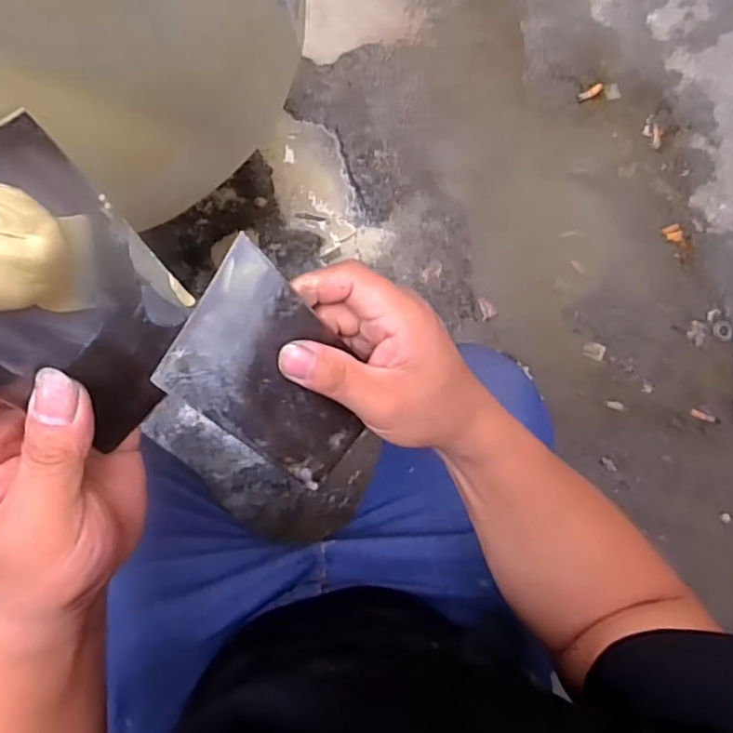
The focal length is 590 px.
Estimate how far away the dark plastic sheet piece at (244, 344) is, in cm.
29.6
